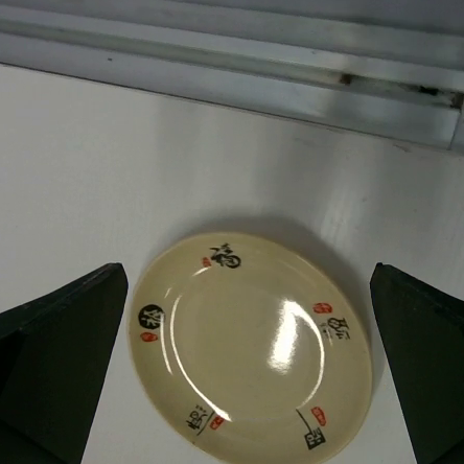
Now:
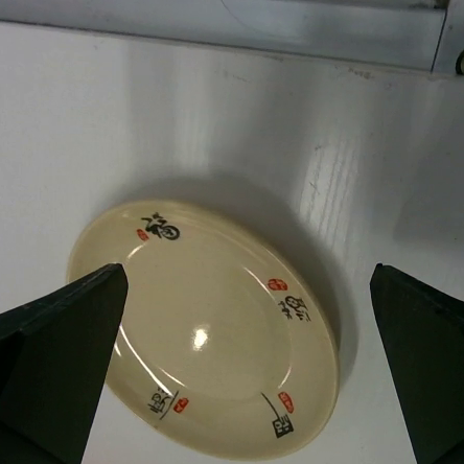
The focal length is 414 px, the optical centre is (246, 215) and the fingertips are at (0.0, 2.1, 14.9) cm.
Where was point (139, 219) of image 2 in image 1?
[208, 249]
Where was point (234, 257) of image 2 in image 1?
[287, 284]
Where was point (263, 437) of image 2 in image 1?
[295, 449]
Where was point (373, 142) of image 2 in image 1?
[407, 198]
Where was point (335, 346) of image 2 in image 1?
[371, 362]
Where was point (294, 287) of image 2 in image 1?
[339, 310]
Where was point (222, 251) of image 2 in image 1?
[277, 278]
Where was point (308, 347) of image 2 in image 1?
[345, 363]
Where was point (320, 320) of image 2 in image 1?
[361, 338]
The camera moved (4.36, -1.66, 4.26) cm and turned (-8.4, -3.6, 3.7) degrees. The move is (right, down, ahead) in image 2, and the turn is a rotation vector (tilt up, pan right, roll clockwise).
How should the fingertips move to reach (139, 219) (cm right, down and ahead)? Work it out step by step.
Same point in image 1: (208, 249)
Lens distortion: small
Corrected for the turn = (208, 249) rotated by (8.4, 3.6, -3.7) degrees = (234, 190)
Parallax in x = 234 - 139 = 95 px
Pixels from centre = 234 - 246 = -12 px
Depth = (focal length · move right - pixels from centre · move ahead) / parallax = (414 · 4.36 - (-12) · 4.26) / 95 = (1805.04 - (-51.12)) / 95 = 1856.16 / 95 = 19.5 cm
Right of the camera = (x - centre x) · depth / focal length = (139 - 246) · 19.5 / 414 = -5.0 cm
Down from the camera = (y - centre y) · depth / focal length = (219 - 215) · 19.5 / 414 = 0.2 cm
From the fingertips = (right, down, depth) - fingertips = (-5.0, 0.2, 19.5) - (0.0, 2.1, 14.9) = (-5.0, -1.9, 4.6) cm
Would the fingertips close on that exact spot? no
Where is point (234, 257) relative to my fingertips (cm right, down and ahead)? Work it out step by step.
Same point in image 1: (287, 284)
Lens distortion: small
Corrected for the turn = (287, 284) rotated by (8.4, 3.6, -3.7) degrees = (315, 219)
Parallax in x = 315 - 234 = 81 px
Pixels from centre = 315 - 246 = 69 px
Depth = (focal length · move right - pixels from centre · move ahead) / parallax = (414 · 4.36 - 69 · 4.26) / 81 = (1805.04 - 293.94) / 81 = 1511.1 / 81 = 18.7 cm
Right of the camera = (x - centre x) · depth / focal length = (234 - 246) · 18.7 / 414 = -0.5 cm
Down from the camera = (y - centre y) · depth / focal length = (257 - 215) · 18.7 / 414 = 1.9 cm
From the fingertips = (right, down, depth) - fingertips = (-0.5, 1.9, 18.7) - (0.0, 2.1, 14.9) = (-0.5, -0.2, 3.8) cm
Would the fingertips close on that exact spot? no
